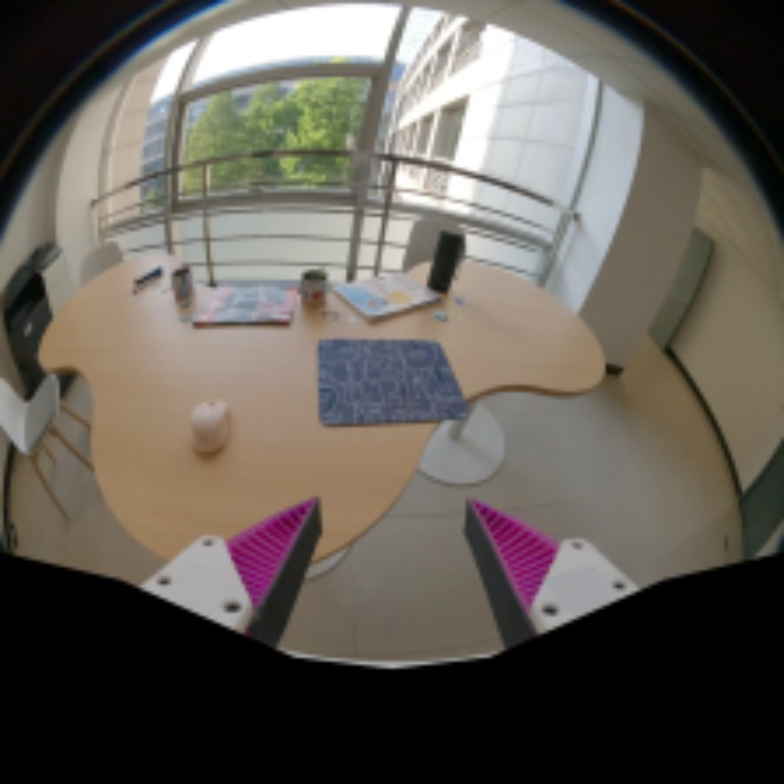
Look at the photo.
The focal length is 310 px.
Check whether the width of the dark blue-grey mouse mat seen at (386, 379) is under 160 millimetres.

No

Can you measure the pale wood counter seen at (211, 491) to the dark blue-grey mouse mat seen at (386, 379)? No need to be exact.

Roughly 410 millimetres in a straight line.

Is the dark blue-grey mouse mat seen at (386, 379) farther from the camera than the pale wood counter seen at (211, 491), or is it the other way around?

The dark blue-grey mouse mat is further away.

